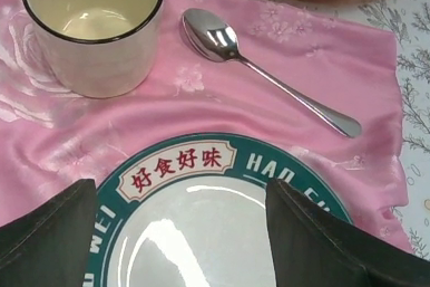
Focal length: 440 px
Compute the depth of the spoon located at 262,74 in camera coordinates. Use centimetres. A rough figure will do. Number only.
36
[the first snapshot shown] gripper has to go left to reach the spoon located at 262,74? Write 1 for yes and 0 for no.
0
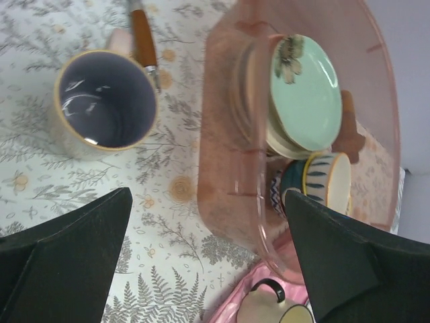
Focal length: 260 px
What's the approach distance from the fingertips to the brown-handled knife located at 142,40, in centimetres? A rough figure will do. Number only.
26
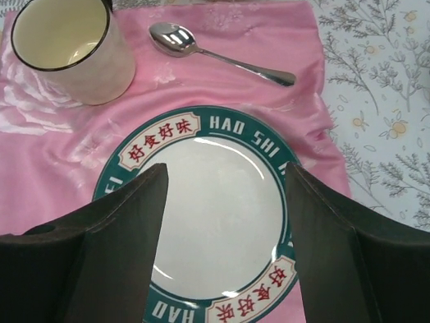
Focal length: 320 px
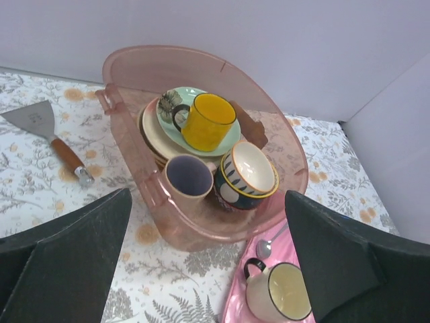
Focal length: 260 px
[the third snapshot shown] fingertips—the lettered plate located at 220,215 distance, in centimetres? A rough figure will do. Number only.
16
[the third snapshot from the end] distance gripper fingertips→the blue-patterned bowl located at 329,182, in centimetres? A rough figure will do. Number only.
26
